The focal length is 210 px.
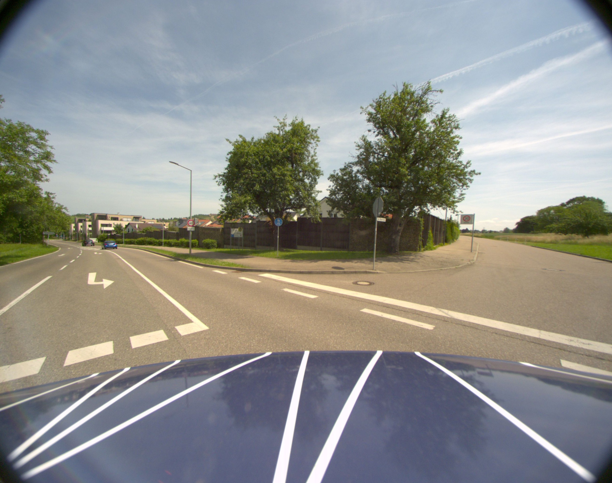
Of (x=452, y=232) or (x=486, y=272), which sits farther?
(x=452, y=232)

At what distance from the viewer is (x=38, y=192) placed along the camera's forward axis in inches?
550

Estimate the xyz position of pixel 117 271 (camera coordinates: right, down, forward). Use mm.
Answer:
(-10249, 1492, 11637)

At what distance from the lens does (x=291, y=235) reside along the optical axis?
78.6 ft

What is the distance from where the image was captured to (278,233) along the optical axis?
66.3 feet

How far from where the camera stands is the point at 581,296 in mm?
6780

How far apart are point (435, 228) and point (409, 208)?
10481mm

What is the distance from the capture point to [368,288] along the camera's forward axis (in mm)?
7864

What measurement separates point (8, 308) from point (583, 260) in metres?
31.0

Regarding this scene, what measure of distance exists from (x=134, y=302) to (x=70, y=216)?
68.7 m

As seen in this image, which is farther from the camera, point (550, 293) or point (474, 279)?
point (474, 279)

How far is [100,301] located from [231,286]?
351cm

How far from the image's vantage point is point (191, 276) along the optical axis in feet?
33.9

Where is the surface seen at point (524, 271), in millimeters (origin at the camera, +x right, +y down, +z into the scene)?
(11468, 1473, 11349)

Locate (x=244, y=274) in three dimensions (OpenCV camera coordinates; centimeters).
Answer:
(-318, 154, 1086)

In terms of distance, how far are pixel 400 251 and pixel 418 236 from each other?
1.81m

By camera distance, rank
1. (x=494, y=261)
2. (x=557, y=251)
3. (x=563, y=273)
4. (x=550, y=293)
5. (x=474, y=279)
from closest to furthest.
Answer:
(x=550, y=293), (x=474, y=279), (x=563, y=273), (x=494, y=261), (x=557, y=251)

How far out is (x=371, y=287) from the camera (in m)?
7.99

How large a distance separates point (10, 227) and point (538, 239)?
7886cm

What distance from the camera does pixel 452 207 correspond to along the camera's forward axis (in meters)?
14.4

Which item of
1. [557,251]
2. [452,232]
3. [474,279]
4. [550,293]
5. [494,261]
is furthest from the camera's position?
[452,232]

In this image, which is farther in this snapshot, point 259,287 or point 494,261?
point 494,261

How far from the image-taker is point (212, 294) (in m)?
6.79
